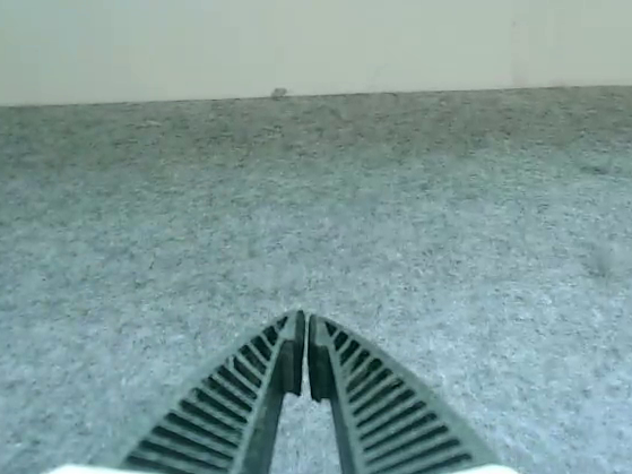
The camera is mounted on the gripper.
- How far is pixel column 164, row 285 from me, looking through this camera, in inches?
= 10.6
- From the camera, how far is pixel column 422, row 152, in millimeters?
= 356
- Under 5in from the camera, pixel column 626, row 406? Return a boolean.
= false
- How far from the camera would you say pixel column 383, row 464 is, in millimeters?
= 83
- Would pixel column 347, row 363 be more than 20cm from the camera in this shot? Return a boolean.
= false
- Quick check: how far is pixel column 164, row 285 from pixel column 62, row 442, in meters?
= 0.085
